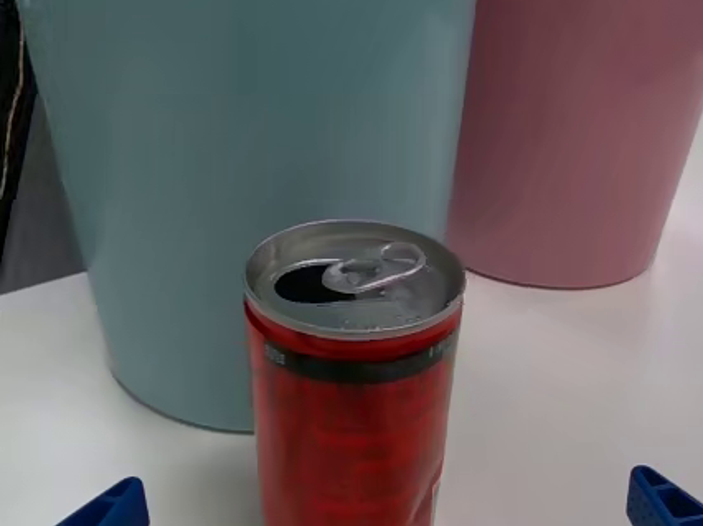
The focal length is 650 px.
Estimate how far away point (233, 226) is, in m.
0.196
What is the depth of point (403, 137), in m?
0.202
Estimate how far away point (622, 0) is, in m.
0.266
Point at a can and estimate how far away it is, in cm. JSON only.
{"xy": [353, 355], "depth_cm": 13.6}
